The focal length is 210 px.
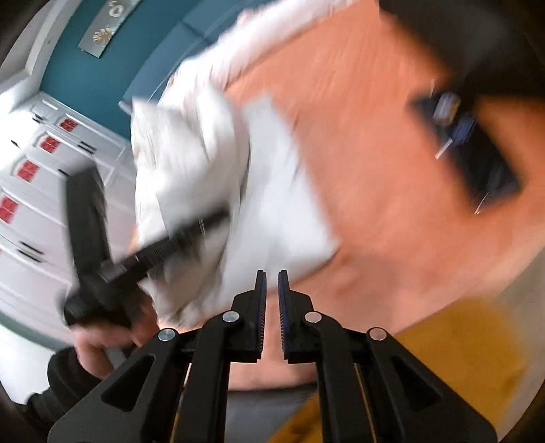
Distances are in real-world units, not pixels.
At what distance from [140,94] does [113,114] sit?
18.29 inches

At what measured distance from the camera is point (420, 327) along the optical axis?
0.371 ft

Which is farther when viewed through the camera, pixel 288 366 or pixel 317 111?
pixel 317 111

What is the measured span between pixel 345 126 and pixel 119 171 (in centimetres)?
214.0

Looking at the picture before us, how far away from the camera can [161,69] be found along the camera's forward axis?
125.2 centimetres

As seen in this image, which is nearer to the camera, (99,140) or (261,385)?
(261,385)

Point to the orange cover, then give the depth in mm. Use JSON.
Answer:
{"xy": [374, 170], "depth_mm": 193}

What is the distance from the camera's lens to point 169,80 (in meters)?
1.246

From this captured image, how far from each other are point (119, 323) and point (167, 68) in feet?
6.388

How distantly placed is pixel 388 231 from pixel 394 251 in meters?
0.020

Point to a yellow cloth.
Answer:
(460, 357)

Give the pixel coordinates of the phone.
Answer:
[477,154]

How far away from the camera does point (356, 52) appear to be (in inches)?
11.78

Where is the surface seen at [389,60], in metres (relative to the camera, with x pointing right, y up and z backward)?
(0.198, 0.271, -0.231)

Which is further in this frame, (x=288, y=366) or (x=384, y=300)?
(x=288, y=366)

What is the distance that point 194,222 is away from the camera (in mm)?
215

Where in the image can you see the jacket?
[278,190]

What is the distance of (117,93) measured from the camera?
131.5 cm

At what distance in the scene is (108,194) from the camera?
1414 mm

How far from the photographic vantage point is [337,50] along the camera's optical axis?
1.141ft

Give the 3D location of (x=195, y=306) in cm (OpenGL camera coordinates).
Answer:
(-9.5, -10.6, -23.5)
